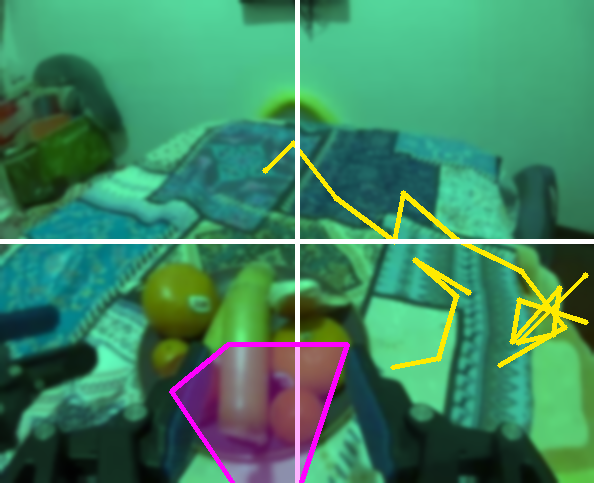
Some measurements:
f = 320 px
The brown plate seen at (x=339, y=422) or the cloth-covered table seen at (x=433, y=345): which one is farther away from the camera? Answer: the cloth-covered table
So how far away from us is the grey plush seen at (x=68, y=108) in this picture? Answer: ~45.4 in
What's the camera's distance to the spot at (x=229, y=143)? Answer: ~21.0 in
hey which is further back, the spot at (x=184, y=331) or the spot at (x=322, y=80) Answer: the spot at (x=322, y=80)
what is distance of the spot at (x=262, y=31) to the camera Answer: ~42.4 in
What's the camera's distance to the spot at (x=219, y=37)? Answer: ~43.6 in
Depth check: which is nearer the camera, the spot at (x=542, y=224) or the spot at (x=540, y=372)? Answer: the spot at (x=540, y=372)
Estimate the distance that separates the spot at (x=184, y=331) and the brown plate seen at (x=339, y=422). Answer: ~5.6 in
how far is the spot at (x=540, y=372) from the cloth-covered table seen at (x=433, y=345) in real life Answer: ~4.7 in
